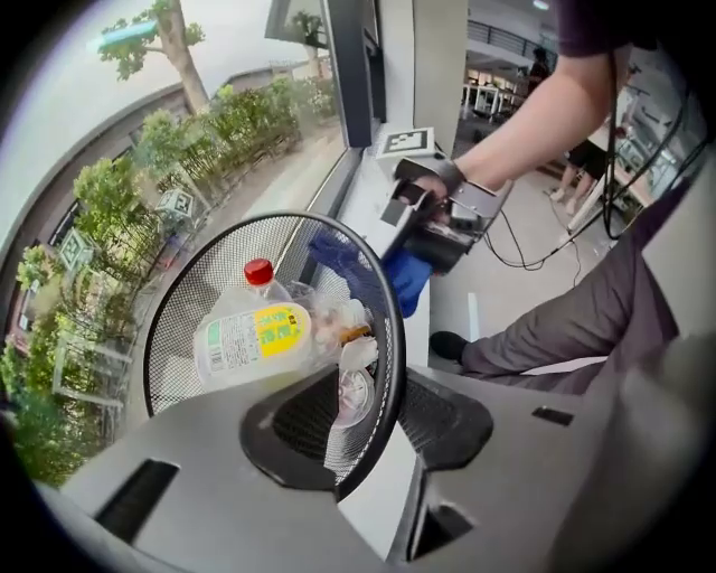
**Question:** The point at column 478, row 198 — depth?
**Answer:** I'd say 5.4in.

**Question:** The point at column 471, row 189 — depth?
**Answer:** I'd say 5.5in.

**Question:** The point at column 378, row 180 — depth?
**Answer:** I'd say 23.5in.

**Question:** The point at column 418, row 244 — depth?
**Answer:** I'd say 7.2in.

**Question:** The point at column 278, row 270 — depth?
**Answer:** I'd say 14.4in.

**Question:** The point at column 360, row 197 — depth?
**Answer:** I'd say 22.0in.

